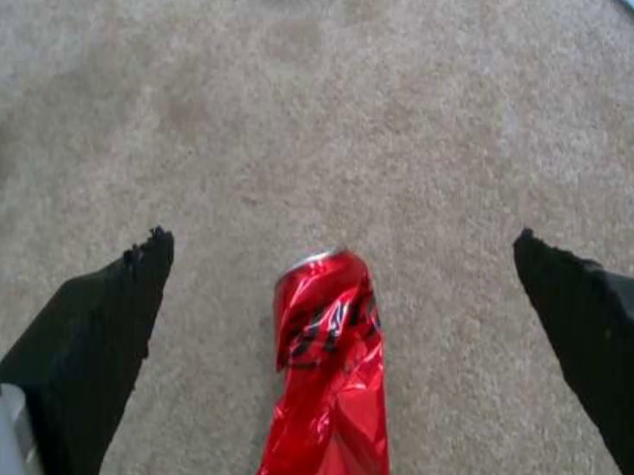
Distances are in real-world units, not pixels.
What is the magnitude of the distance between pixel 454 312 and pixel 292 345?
0.12 meters

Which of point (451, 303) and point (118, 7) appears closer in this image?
point (451, 303)

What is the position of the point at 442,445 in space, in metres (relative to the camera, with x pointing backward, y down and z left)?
(-0.249, 0.093, -0.075)

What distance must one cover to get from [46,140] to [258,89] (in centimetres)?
18.4

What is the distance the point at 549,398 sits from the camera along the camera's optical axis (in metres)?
0.26

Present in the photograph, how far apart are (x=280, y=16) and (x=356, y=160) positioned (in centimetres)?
16.3

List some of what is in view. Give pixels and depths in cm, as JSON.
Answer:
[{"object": "crushed red can", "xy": [329, 387], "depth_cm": 22.8}]

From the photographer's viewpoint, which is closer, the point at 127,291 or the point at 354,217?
the point at 127,291

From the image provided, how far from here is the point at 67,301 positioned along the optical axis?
0.09m

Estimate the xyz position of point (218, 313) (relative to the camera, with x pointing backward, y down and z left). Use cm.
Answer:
(-28.7, 3.9, 6.8)

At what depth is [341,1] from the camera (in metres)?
0.44

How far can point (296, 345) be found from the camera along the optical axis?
234 millimetres

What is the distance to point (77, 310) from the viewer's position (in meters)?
0.09

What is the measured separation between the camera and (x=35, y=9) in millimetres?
437

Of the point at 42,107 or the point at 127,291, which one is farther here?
the point at 42,107

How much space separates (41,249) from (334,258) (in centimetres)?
22.4

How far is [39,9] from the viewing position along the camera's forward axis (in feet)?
1.43

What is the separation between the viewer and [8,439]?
6.3cm
